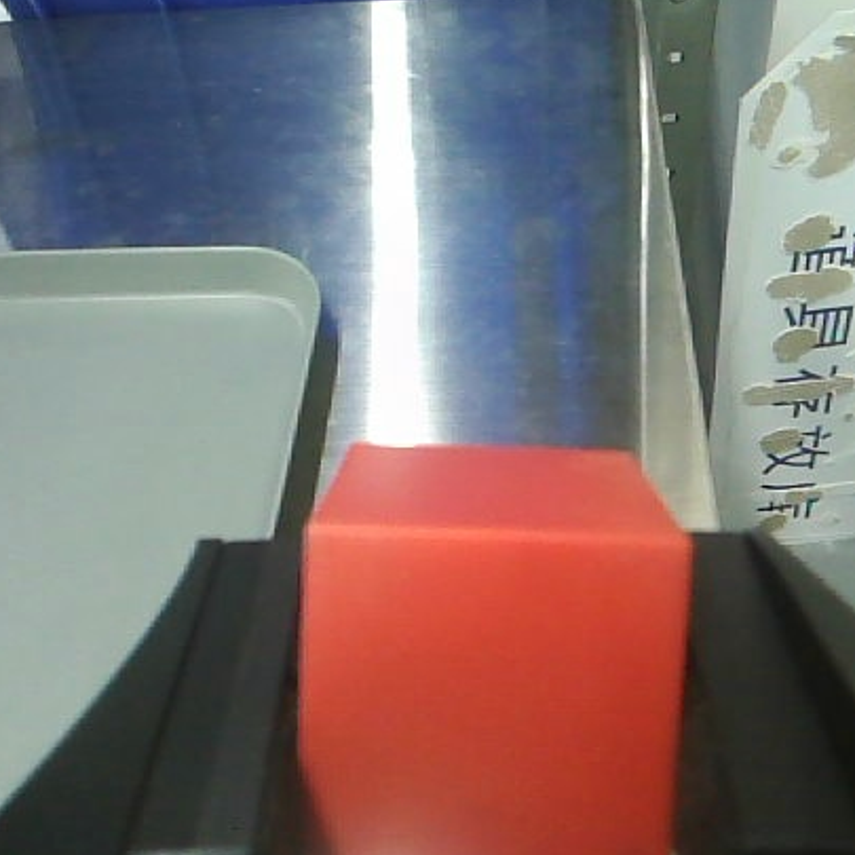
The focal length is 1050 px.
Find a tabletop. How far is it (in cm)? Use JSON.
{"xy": [442, 167], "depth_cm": 43.6}
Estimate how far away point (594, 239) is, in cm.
39.6
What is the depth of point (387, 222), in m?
0.416
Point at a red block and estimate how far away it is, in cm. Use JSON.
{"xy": [495, 655], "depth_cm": 8.7}
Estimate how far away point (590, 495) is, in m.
0.105
